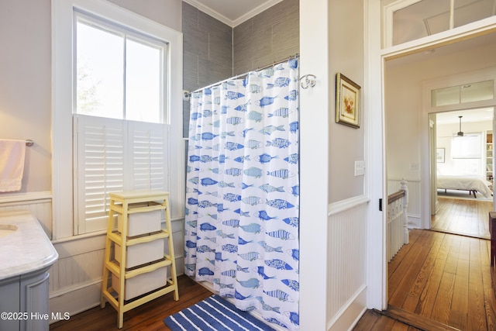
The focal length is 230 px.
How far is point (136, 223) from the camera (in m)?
1.81
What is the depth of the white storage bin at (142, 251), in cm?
181.9
